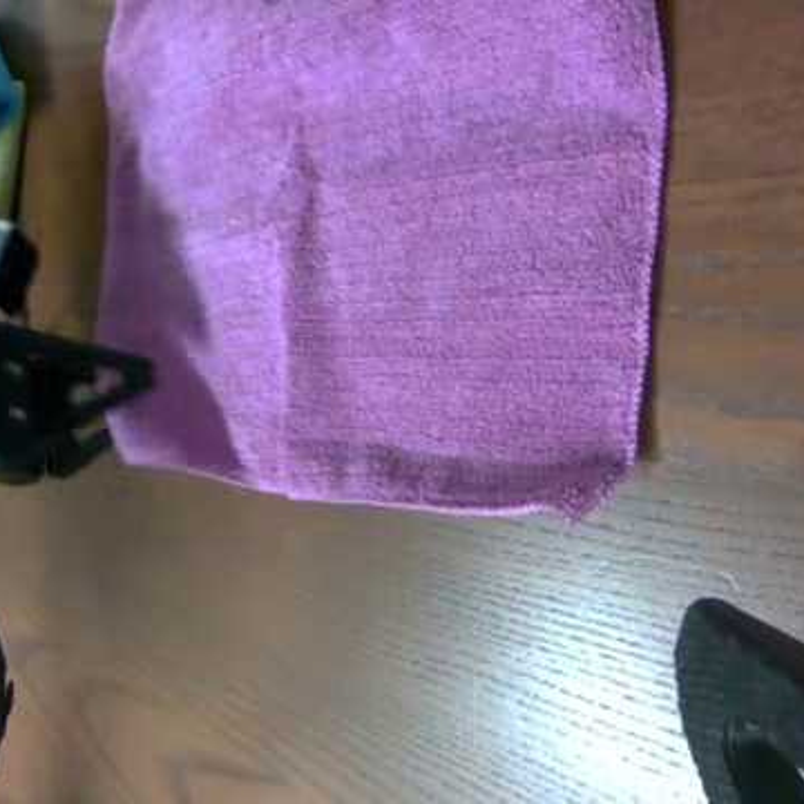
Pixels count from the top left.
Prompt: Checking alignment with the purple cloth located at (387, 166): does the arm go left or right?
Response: right

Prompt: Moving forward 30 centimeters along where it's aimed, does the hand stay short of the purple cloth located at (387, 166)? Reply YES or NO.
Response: NO

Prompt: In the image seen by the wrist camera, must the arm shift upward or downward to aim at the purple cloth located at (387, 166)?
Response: up

